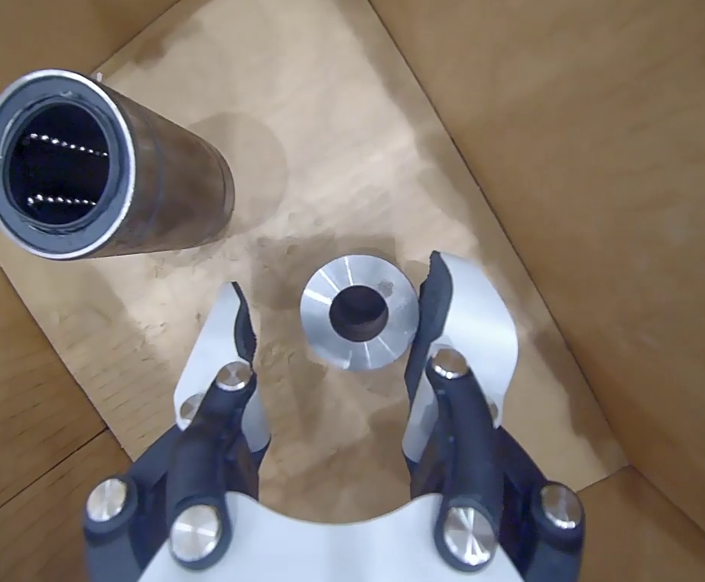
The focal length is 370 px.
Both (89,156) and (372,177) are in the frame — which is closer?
(89,156)

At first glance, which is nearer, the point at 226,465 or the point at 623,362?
the point at 226,465

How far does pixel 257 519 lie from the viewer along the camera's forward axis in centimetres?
6.1

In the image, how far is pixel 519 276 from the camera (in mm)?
155

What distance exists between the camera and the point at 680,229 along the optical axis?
63mm

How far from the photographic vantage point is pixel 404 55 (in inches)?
5.55

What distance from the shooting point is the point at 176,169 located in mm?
109

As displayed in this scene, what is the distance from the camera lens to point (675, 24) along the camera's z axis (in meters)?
0.042

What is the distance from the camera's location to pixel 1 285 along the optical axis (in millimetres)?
167

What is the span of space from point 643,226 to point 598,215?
14 mm

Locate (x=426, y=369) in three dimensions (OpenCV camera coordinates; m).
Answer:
(0.017, 0.018, 0.085)

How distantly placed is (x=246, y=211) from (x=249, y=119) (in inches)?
1.54

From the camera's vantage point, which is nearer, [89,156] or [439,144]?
[89,156]

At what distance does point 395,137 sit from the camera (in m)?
0.149

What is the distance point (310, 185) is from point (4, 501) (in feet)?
0.557

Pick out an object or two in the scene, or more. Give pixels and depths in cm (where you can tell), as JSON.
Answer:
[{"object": "box floor", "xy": [329, 87], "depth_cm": 14.7}, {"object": "silver metal ring", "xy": [329, 347]}, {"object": "linear bearing", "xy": [170, 200], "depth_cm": 10.9}]

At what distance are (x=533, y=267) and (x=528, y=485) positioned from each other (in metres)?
0.095

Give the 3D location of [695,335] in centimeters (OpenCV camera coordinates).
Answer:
(7.4, 1.0, 7.5)
